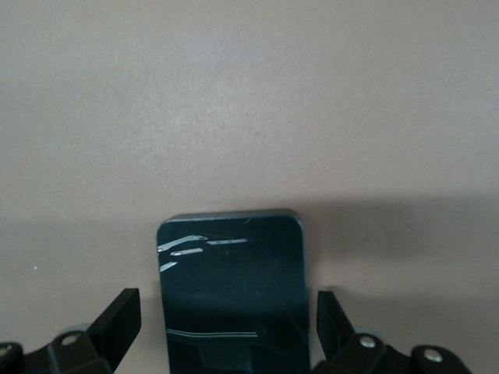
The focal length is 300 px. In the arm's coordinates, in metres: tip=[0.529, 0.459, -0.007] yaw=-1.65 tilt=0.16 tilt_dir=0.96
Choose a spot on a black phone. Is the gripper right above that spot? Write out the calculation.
Black phone: pixel (232, 266)
Where the gripper would land: (231, 297)
Offset right in the image ≈ 0.004 m
Offset up in the image ≈ 0.022 m
Image right, in the arm's axes = (cos(yaw), sin(yaw)) = (cos(-1.65), sin(-1.65)) = (-0.079, -0.997)
Image up, in the arm's axes = (-sin(yaw), cos(yaw)) = (0.997, -0.079)
Move = offset right × image right + offset up × image up = 0.004 × (-0.079, -0.997) + 0.022 × (0.997, -0.079) = (0.022, -0.006) m
New position = tip + move = (0.529, 0.459) + (0.022, -0.006) = (0.551, 0.453) m
Distance to move = √(0.022² + (-0.006)²) = 0.023 m
Lined up (within 0.02 m)? 0.023 ≥ 0.02, so no
